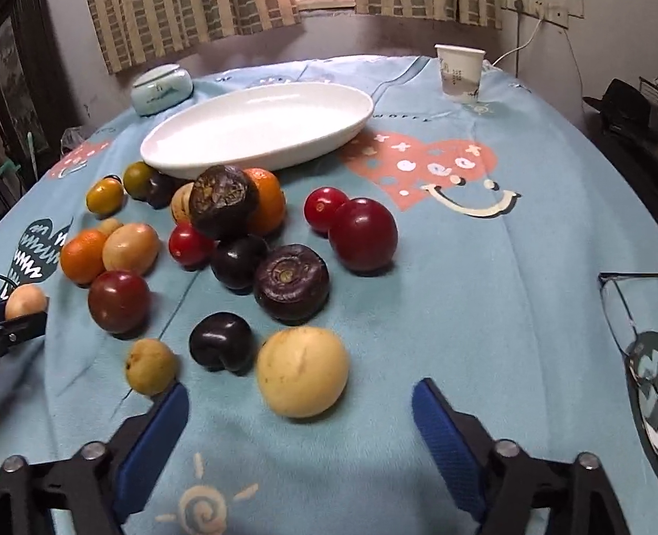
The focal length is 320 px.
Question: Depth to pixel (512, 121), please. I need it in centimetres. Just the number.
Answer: 33

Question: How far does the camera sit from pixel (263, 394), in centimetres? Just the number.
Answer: 12

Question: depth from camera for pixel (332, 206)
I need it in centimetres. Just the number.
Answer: 20

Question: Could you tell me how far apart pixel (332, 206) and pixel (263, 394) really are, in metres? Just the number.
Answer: 0.12

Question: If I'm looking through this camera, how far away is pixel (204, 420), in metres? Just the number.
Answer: 0.13

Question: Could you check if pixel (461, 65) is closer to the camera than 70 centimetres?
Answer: yes

